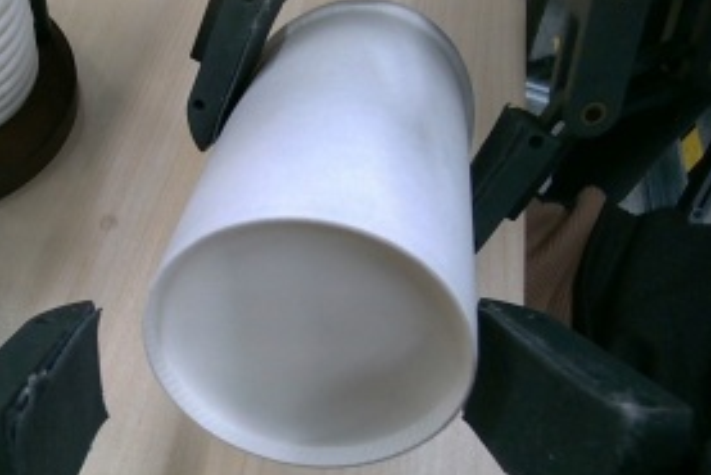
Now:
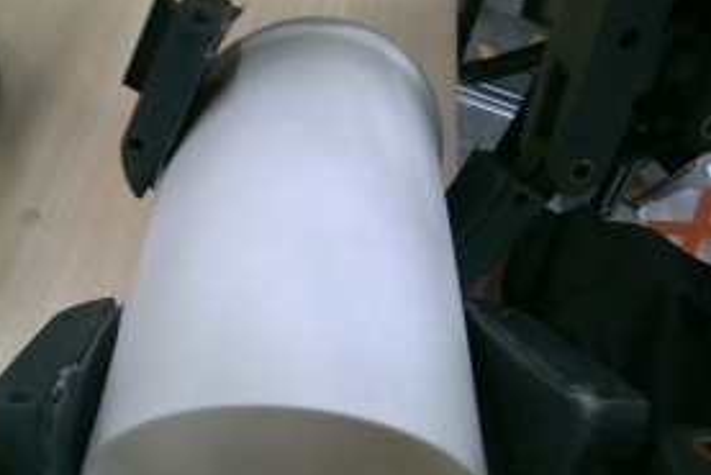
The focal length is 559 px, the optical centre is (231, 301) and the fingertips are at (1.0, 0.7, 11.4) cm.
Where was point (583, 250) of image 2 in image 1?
[661, 252]
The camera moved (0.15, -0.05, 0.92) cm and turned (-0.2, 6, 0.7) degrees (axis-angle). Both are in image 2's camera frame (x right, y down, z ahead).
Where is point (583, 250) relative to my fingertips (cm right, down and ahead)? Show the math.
In image 1: (661, 252)
Lens distortion: small
With the camera's turn undone = (661, 252) rotated by (0.2, -6, -0.7) degrees = (574, 249)
Disparity in x = 574 − 583 = -9 px, too small to triangulate
Estimated depth ≈ 29.0 cm
Right of the camera = (x − centre x) × depth ÷ focal length = (583 − 231) × 29.0 ÷ 559 = 18.3 cm
Down from the camera = (y − centre y) × depth ÷ focal length = (250 − 301) × 29.0 ÷ 559 = -2.6 cm
Offset = (right, down, depth) − fingertips = (18.3, -2.6, 29.0) − (1.0, 0.7, 11.4) = (17.3, -3.3, 17.6) cm
Between the fingers? no
